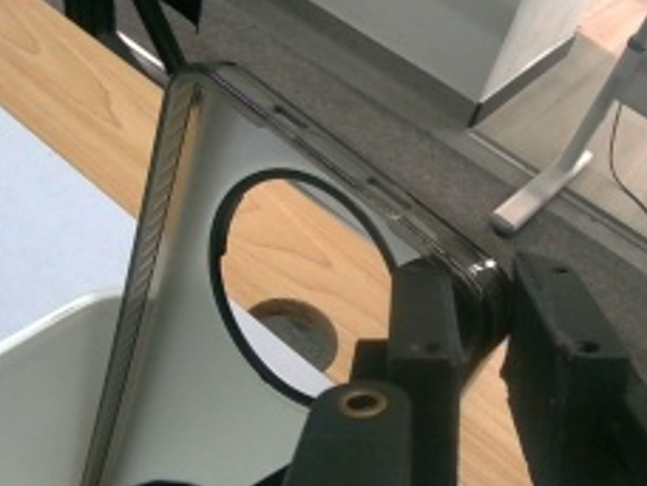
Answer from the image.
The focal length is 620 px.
Operator: distance camera the phone case at pixel <191, 308>
In m, please.
Robot: 0.15 m.
Operator: For this image, is the camera closer to the surface at <35, 69> or not, when compared with the surface at <103, 41>? Yes or no?
Robot: Yes.
Operator: Tell me the distance from the viewpoint to the surface at <551, 9>. In m, please.
Robot: 1.68 m.
